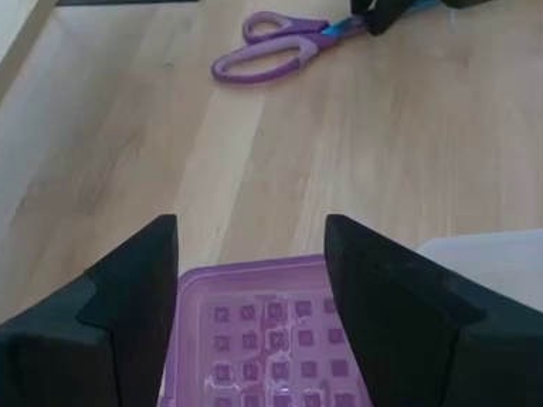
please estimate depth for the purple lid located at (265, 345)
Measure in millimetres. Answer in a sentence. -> The camera sees the purple lid located at (265, 345) at a depth of 267 mm.
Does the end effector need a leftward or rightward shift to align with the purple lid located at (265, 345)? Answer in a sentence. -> The lateral correction needed for the purple lid located at (265, 345) is to the right.
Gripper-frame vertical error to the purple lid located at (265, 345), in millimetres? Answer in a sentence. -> Viewed through the wrist-mounted camera, the purple lid located at (265, 345) is displaced vertically from the gripper's boresight by 139 mm down.
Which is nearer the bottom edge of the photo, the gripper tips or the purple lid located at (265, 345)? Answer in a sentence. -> The purple lid located at (265, 345) is nearer the bottom of the photo than the gripper tips.
